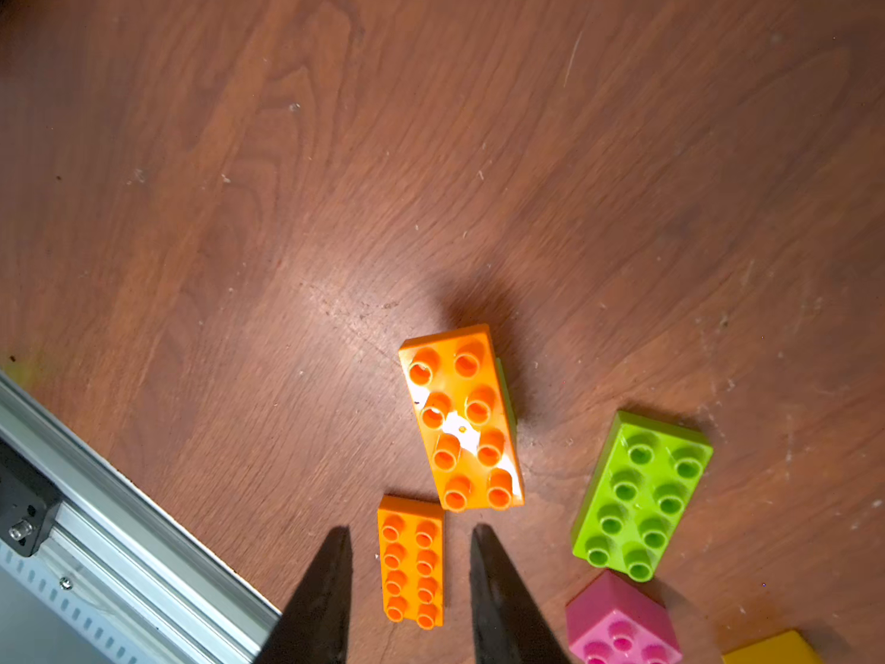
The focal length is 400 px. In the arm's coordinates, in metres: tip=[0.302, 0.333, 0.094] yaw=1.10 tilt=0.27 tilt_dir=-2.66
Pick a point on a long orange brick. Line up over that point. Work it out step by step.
Long orange brick: pixel (461, 417)
Where the gripper would land: (449, 432)
Offset right in the image: about 0.004 m
Offset up in the image: about 0.005 m
Image right, in the arm's axes = (cos(yaw), sin(yaw)) = (cos(1.10), sin(1.10)) = (0.454, 0.891)
Image up, in the arm's axes = (-sin(yaw), cos(yaw)) = (-0.891, 0.454)
Move = offset right * image right + offset up * image up = 0.004 * (0.454, 0.891) + 0.005 * (-0.891, 0.454) = (-0.003, 0.006) m
New position = tip + move = (0.302, 0.333) + (-0.003, 0.006) = (0.299, 0.339) m
Length of the move = sqrt((-0.003)^2 + 0.006^2) = 0.007 m
Already lined up (within 0.02 m)? 0.007 < 0.02, so yes
